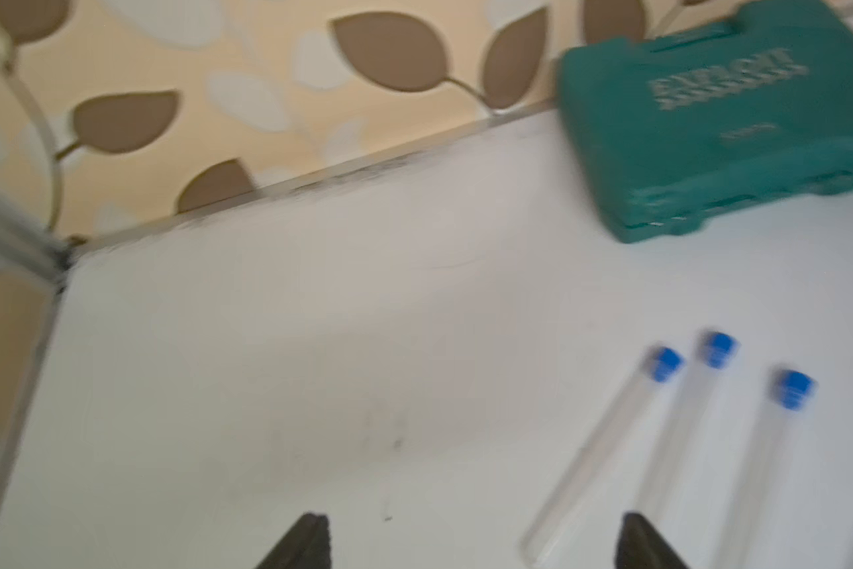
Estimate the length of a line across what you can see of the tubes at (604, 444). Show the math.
Actual span ≈ 16.1 cm
Edge pixels: (524, 561), (671, 348)
Span in the image = √((671 − 524)² + (561 − 348)²) = 259 px
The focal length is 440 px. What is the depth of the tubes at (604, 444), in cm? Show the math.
Depth = focal length × actual span ÷ span in the image = 440 × 16.1 ÷ 259 = 27.4 cm
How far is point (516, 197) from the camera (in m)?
0.409
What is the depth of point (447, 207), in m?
0.417
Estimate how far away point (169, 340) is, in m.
0.392
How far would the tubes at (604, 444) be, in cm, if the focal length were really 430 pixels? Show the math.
Depth = focal length × actual span ÷ span in the image = 430 × 16.1 ÷ 259 = 26.7 cm
